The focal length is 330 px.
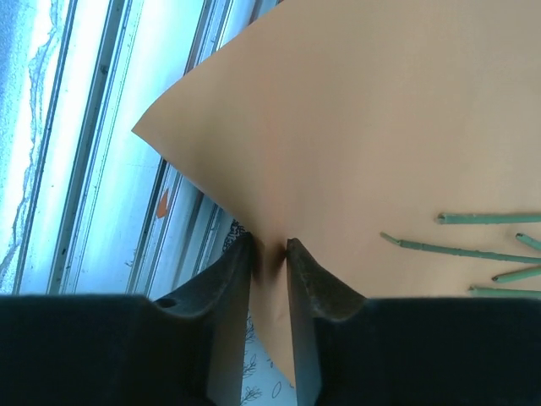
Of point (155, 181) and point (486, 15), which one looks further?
point (486, 15)

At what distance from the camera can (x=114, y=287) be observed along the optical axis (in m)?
0.14

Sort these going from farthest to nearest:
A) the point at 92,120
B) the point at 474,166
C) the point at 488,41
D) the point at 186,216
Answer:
1. the point at 474,166
2. the point at 488,41
3. the point at 186,216
4. the point at 92,120

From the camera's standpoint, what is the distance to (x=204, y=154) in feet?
0.44

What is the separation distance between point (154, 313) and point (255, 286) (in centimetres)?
11.3

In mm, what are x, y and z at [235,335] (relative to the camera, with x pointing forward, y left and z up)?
(97, 11, -39)

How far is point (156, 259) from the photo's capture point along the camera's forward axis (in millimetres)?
147

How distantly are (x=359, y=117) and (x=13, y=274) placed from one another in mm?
160

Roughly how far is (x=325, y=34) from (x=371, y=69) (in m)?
0.03

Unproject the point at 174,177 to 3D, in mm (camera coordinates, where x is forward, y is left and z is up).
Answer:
(139, 41, 10)

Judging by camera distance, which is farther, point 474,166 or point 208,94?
point 474,166

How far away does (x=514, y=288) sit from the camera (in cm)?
23.7

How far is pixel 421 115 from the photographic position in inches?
6.55

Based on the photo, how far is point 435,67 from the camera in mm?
161

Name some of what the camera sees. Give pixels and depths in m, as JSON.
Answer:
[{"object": "paper", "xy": [363, 118], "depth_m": 0.157}]

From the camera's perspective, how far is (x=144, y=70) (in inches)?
4.87

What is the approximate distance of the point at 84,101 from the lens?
120mm

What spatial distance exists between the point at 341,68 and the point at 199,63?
0.201 ft
